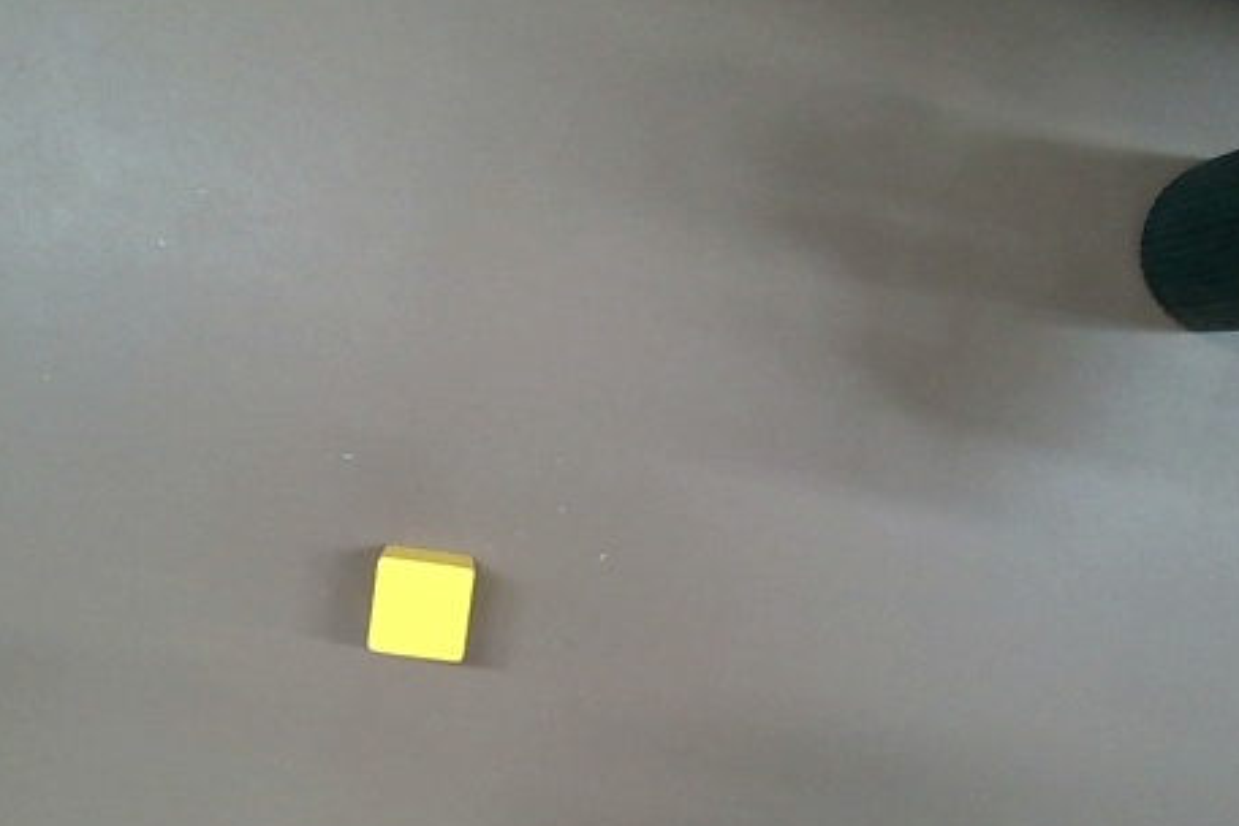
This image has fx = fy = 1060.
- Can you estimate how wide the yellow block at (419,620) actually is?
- roughly 5 centimeters
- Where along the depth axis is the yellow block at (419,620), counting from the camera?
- roughly 54 centimeters
